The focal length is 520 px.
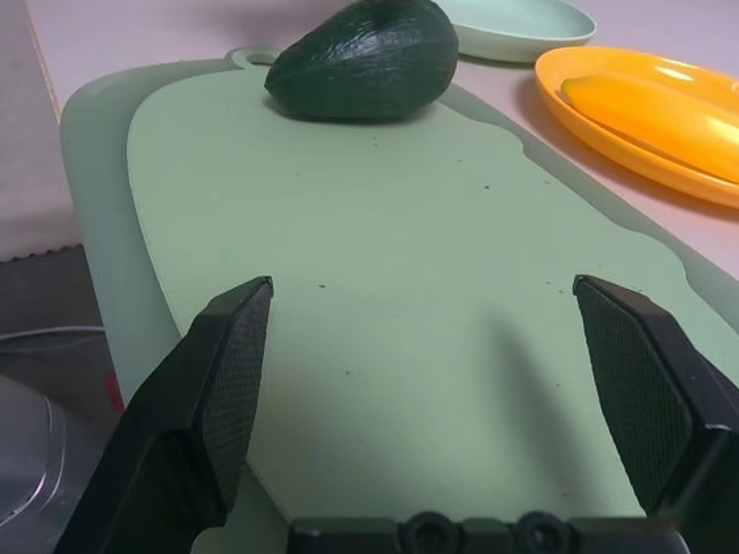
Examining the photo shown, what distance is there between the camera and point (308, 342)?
15.6 centimetres

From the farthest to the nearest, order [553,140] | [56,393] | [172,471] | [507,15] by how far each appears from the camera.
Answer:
[56,393], [507,15], [553,140], [172,471]

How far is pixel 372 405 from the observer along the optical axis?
14.3 centimetres

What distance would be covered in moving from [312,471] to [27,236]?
1327mm

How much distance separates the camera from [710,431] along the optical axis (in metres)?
0.074

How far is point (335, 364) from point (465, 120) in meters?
0.183

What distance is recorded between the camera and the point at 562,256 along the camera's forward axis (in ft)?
0.672

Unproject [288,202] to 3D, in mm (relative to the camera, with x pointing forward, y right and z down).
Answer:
(206, -32, -30)

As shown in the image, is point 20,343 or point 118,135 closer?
point 118,135

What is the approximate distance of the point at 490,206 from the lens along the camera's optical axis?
8.82 inches

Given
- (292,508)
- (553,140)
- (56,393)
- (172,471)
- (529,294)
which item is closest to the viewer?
(172,471)

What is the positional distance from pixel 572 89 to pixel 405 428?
246 millimetres

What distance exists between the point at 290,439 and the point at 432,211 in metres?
0.117

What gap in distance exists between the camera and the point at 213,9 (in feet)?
1.187

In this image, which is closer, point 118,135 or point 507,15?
point 118,135

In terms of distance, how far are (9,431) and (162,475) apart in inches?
13.85

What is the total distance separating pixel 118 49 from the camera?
288 millimetres

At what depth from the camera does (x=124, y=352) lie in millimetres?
145

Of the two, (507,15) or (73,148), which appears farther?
(507,15)

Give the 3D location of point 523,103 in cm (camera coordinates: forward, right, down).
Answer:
(31.7, 9.5, -10.8)

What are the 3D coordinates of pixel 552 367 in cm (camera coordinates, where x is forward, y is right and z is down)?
(16.2, 5.7, 2.8)

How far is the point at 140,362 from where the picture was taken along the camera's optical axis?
0.471 ft

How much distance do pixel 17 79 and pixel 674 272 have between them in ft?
3.902
